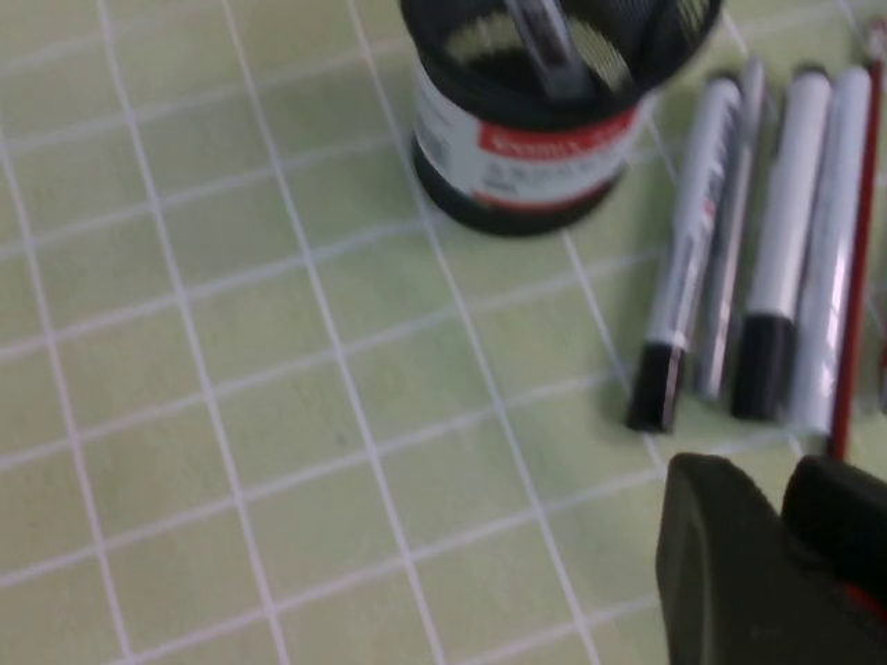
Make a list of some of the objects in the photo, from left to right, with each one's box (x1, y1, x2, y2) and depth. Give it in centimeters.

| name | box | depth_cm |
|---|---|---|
| black pen holder cup | [401, 0, 722, 236] | 25.8 |
| silver pen | [506, 0, 592, 101] | 25.7 |
| white marker | [626, 76, 741, 432] | 28.5 |
| silver pen | [696, 57, 766, 400] | 30.2 |
| white marker | [732, 68, 832, 421] | 28.7 |
| white marker | [789, 66, 872, 435] | 29.2 |
| red pencil | [827, 17, 887, 460] | 28.9 |

